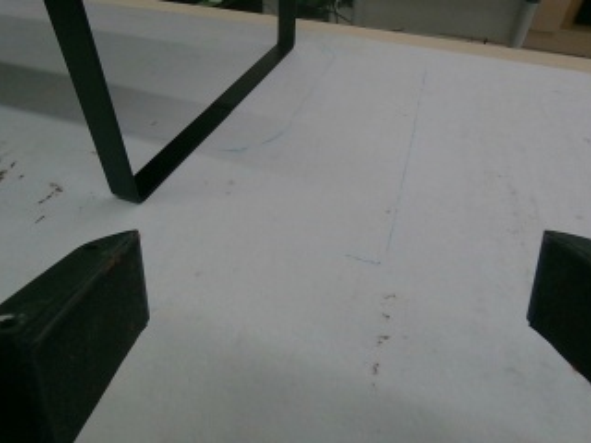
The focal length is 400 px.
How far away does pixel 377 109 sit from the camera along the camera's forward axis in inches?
10.09

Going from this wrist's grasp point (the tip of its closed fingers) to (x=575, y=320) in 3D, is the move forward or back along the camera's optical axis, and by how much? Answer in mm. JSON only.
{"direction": "back", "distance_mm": 31}

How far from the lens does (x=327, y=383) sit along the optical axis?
12.7 cm

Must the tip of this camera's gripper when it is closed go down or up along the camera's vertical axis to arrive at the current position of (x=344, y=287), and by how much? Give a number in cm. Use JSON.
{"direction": "down", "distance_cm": 1.9}

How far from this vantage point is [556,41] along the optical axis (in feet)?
6.181

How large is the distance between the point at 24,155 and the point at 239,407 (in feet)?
0.593

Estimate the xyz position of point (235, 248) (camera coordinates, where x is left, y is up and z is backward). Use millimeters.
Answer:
(25, -11, -168)

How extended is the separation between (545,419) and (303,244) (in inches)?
4.00

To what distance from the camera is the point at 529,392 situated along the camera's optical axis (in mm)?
126

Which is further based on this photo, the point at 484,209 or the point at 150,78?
the point at 150,78

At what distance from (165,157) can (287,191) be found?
6.9 centimetres

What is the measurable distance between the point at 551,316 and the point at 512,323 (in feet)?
0.202

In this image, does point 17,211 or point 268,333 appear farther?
point 17,211

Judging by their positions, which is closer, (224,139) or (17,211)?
(17,211)

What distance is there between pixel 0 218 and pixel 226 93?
14.9cm

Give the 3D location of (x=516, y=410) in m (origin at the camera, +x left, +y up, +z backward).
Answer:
(-0.068, -0.058, -0.122)

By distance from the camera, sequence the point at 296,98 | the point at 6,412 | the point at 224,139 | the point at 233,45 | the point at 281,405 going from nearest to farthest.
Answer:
the point at 6,412 < the point at 281,405 < the point at 224,139 < the point at 296,98 < the point at 233,45

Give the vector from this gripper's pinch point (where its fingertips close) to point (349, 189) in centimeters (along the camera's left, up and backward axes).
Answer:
(-1.7, 2.2, -8.5)

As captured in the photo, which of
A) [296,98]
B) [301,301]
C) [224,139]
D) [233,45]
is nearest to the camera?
[301,301]

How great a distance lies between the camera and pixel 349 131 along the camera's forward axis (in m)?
0.236

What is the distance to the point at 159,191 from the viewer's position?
194 mm

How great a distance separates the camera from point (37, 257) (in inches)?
6.38

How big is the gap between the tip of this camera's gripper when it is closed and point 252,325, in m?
0.049

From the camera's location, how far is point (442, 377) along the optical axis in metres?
0.129

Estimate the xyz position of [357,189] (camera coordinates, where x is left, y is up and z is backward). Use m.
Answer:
(-0.030, 0.016, -0.198)

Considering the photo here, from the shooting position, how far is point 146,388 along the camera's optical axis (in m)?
0.125

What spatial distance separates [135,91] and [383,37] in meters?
0.220
